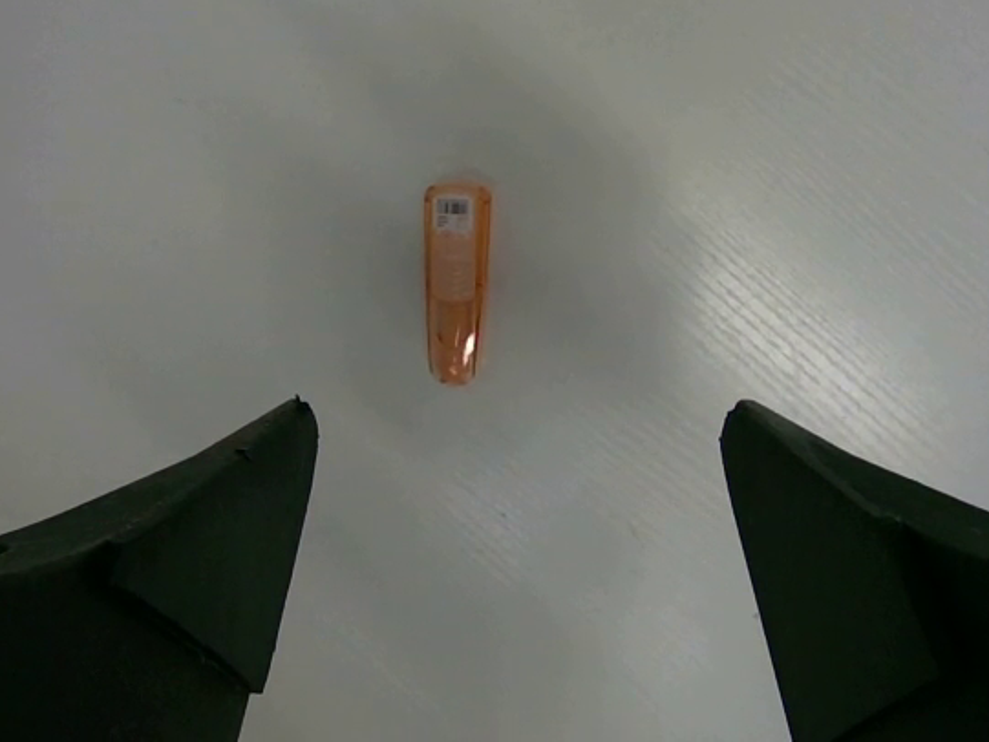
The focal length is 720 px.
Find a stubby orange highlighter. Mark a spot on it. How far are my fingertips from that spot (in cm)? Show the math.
Where the fingertips would meet: pixel (518, 417), depth ≈ 14.9 cm
Stubby orange highlighter: pixel (456, 212), depth ≈ 29.2 cm
Ahead = object depth - fingertip depth = 29.2 - 14.9 = 14.3 cm
Right of the fingertips ≈ -2.8 cm
Down from the fingertips ≈ -6.2 cm
Total distance = sqrt(ahead^2 + right^2 + down^2) = sqrt(14.3^2 + (-2.8)^2 + (-6.2)^2) = 15.8 cm
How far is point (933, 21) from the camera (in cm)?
27.3
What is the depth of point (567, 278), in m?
0.30
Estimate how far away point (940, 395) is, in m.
0.29
